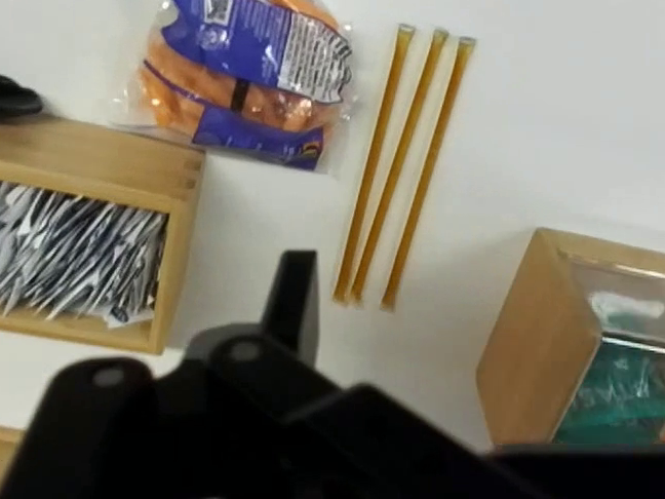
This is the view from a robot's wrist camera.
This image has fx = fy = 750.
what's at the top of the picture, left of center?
it's a clear plastic bag of orange food with a purple-blue label.
distance camera the spot at pixel (236,270)
(in m)
0.435
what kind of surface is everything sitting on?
it's all on a plain white surface, like a table or counter.
Out of the spot at pixel (102,216) and the spot at pixel (301,226), which is closer in?
spot at pixel (102,216)
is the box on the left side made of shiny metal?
no, it looks like light wood
Who's closer to the camera, the point at (535,339) or the snack bag at (258,62)?
snack bag
